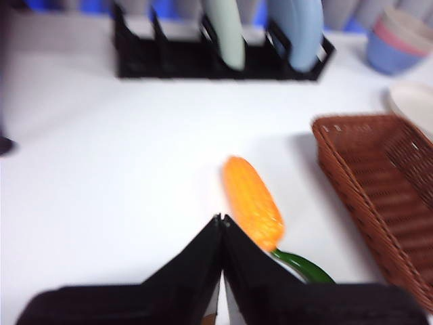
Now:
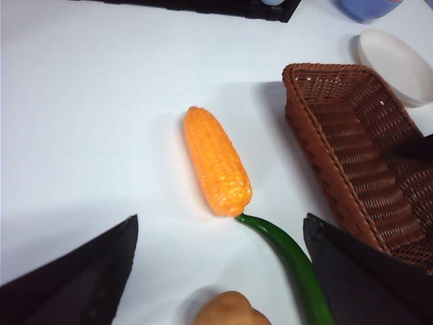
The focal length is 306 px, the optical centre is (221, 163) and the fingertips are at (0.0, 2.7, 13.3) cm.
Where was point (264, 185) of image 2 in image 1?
[298, 223]
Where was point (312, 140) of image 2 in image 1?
[343, 182]
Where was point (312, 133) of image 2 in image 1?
[343, 175]
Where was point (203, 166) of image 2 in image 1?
[239, 205]
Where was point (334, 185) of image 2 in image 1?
[367, 222]
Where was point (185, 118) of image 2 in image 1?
[224, 165]
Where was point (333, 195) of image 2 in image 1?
[368, 232]
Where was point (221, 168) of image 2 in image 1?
[255, 206]
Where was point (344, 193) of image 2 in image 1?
[376, 229]
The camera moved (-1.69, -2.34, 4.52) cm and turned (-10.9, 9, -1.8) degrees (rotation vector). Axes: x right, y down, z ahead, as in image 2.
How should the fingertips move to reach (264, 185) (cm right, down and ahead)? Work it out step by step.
Same point in image 1: (298, 223)
Lens distortion: small, but the point shifts too little to triangulate reliably
Depth: about 37.5 cm
Right of the camera = (x - centre x) * depth / focal length = (264 - 221) * 37.5 / 306 = 5.3 cm
Down from the camera = (y - centre y) * depth / focal length = (185 - 163) * 37.5 / 306 = 2.7 cm
From the fingertips = (right, down, depth) - fingertips = (5.3, 2.7, 37.5) - (0.0, 2.7, 13.3) = (5.3, 0.0, 24.2) cm
Between the fingers? no
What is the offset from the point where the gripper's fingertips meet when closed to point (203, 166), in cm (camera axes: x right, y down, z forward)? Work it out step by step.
Same point in image 1: (239, 205)
Lens distortion: small
Corrected for the turn = (239, 205) rotated by (10.9, -9, 1.8) degrees = (190, 146)
Shift in y = 146 - 166 = -20 px
Pixels from centre = 146 - 163 = -17 px
Depth = (focal length * move down - pixels from centre * move ahead) / shift = (306 * (-2.34) - (-17) * 4.52) / (-20) = (-716.04 - (-76.84)) / (-20) = -639.2 / (-20) = 32.0 cm
Right of the camera = (x - centre x) * depth / focal length = (203 - 221) * 32.0 / 306 = -1.9 cm
Down from the camera = (y - centre y) * depth / focal length = (166 - 163) * 32.0 / 306 = 0.3 cm
From the fingertips = (right, down, depth) - fingertips = (-1.9, 0.3, 32.0) - (0.0, 2.7, 13.3) = (-1.9, -2.4, 18.7) cm
Between the fingers? no
